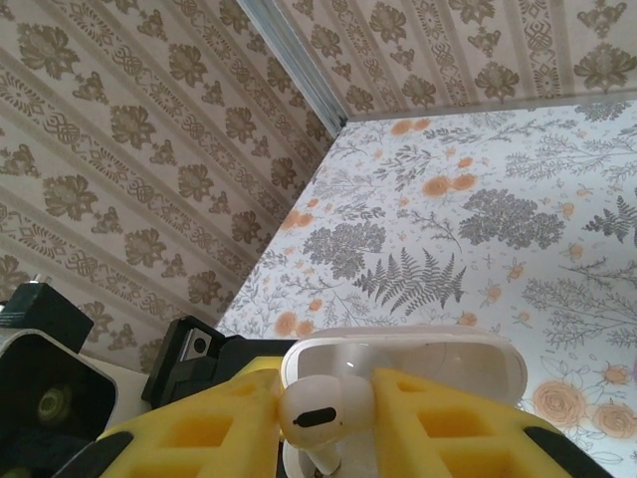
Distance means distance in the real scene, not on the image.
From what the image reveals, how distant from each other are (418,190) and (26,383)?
0.53 m

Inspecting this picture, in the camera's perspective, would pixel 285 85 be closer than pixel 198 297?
No

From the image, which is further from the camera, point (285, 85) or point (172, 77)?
point (285, 85)

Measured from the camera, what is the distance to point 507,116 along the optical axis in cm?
58.4

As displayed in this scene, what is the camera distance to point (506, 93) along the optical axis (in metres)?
0.62

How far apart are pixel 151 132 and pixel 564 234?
0.60 meters

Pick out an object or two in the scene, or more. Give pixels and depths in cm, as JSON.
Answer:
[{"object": "case", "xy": [438, 363], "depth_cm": 10.0}]

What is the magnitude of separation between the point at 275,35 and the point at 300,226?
369 millimetres

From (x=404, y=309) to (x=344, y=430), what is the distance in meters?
0.42

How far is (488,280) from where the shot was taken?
0.45 metres

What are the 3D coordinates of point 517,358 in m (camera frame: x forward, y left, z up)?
(0.095, -0.048, -0.030)

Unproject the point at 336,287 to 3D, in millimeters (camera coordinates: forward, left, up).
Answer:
(573, -23, -71)

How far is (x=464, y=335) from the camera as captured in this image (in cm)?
9.9

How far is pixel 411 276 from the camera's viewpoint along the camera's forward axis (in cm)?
51.3

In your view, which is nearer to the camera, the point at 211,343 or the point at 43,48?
the point at 211,343

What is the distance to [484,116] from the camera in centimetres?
61.1

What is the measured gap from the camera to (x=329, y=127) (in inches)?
34.67

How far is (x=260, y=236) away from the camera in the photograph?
31.56 inches
